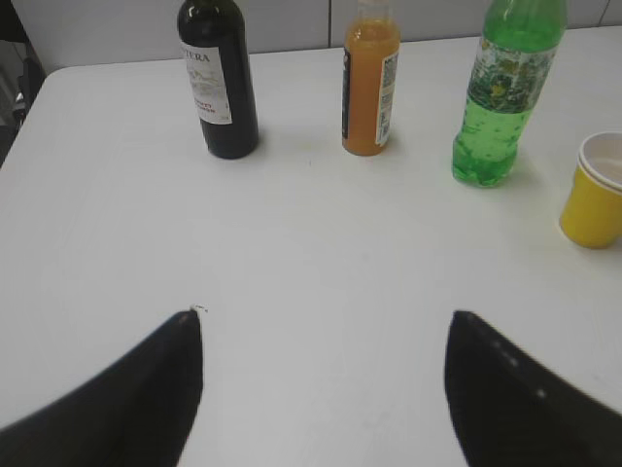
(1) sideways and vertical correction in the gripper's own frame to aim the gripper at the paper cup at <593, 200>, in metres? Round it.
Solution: Move 0.22m right and 0.05m down.
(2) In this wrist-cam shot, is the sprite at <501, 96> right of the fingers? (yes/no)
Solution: Yes
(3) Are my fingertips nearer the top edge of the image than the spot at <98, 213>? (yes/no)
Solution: No.
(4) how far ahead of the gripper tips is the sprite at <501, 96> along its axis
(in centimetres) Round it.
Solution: 29cm more.
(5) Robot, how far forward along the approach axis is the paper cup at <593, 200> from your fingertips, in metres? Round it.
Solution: About 0.26m, forward only.
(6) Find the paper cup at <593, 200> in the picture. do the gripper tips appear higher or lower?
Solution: In the picture, the gripper tips appear lower than the paper cup at <593, 200>.
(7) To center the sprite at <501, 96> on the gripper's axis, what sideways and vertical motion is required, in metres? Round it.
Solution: Go 0.14m right and 0.03m up.
